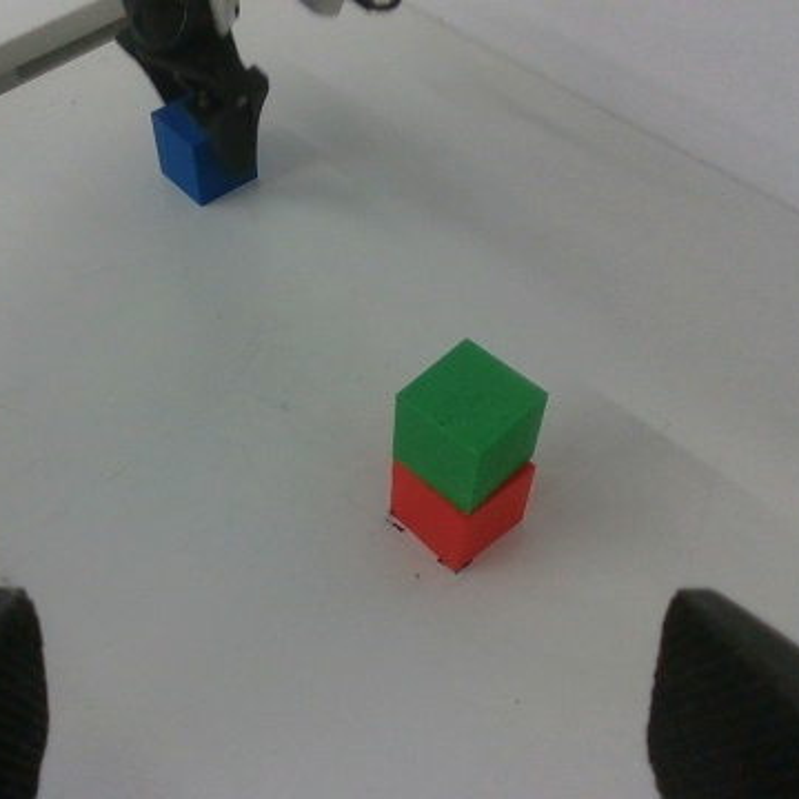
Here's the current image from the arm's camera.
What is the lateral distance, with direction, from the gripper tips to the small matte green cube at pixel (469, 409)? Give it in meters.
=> Taken left-right from the claw, the small matte green cube at pixel (469, 409) is located 0.069 meters right.
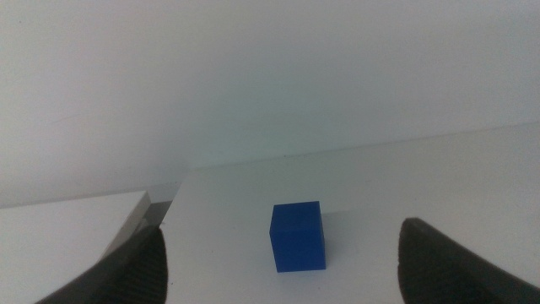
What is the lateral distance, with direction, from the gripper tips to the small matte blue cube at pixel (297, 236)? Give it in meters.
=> Taken left-right from the claw, the small matte blue cube at pixel (297, 236) is located 0.023 meters right.
